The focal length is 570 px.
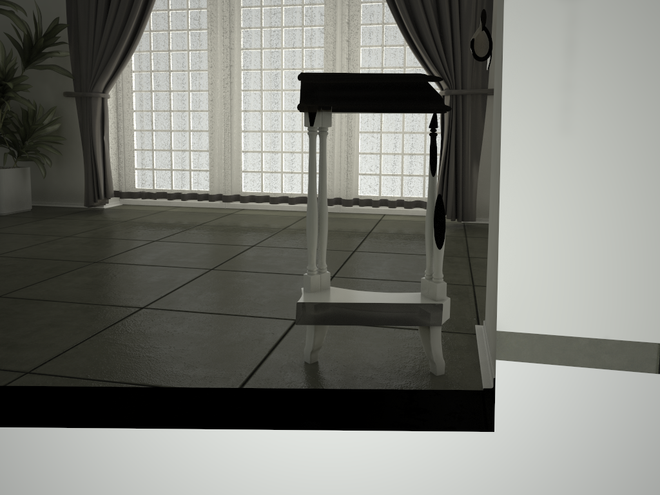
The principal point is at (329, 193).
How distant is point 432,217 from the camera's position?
1.50m

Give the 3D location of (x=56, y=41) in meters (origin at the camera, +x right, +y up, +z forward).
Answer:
(-2.30, 1.28, 4.77)

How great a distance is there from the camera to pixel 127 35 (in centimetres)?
431

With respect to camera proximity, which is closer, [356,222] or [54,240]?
[54,240]

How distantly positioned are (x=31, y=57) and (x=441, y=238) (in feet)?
13.3

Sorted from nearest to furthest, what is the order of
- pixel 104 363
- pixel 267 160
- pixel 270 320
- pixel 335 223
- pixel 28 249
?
pixel 104 363, pixel 270 320, pixel 28 249, pixel 335 223, pixel 267 160

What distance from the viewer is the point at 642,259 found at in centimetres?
176

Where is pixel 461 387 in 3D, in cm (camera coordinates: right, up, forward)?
(33, -49, 145)

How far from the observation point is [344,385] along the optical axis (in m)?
1.46

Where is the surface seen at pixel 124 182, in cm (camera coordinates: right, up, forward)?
(-169, 10, 468)

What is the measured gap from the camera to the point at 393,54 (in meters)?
4.19

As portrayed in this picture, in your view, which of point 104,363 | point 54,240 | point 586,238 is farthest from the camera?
point 54,240

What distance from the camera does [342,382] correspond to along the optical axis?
1476mm

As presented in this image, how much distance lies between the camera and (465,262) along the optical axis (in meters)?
2.88

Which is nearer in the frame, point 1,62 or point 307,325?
point 307,325

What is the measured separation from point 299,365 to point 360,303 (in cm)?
24

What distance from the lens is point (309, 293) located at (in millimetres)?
1539

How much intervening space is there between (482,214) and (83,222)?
288 cm

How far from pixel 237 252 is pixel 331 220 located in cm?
127

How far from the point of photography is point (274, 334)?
183cm

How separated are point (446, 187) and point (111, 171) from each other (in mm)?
2647

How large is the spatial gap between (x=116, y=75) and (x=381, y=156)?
7.06 feet

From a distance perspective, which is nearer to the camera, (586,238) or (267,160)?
(586,238)
